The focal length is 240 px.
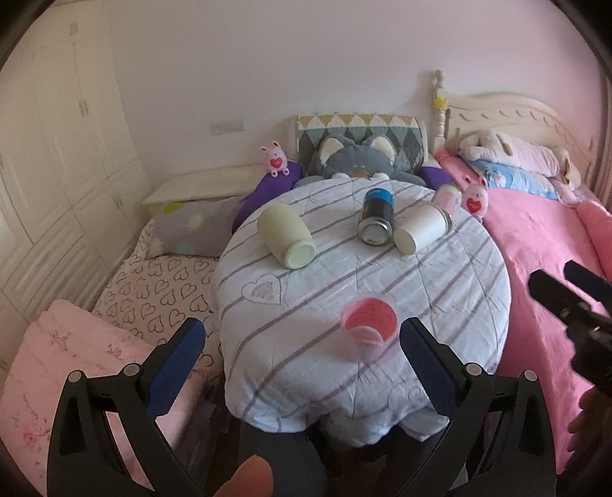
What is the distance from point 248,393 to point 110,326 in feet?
2.274

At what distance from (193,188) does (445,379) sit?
158.1 cm

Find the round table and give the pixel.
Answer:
[451,291]

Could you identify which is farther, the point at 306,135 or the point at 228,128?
the point at 228,128

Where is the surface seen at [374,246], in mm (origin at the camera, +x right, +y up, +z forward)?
(133, 9, 413)

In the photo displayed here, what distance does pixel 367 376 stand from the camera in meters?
0.243

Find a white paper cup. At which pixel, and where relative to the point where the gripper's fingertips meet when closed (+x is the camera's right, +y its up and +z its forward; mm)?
(421, 229), offset (200, 71, 225)

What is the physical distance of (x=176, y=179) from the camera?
5.202 feet

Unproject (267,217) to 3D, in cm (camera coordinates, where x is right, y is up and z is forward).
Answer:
(-5.9, 5.8, 40.1)

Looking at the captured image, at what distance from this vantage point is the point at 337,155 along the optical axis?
3.383 ft

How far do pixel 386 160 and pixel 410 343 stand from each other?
1071 mm

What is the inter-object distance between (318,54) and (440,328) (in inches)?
53.67

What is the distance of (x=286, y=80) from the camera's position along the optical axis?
3.554ft

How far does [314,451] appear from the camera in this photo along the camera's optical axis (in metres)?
0.337

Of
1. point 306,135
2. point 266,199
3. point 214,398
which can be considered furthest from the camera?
point 306,135

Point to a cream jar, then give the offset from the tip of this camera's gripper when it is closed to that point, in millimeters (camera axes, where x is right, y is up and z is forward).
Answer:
(286, 236), offset (-23, 58, 235)

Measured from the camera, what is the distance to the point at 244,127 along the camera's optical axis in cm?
132.6

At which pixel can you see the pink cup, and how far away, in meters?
[370,321], 0.232 meters

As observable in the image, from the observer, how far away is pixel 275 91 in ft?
3.745

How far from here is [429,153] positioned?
116.5cm

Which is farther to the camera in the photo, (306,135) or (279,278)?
(306,135)
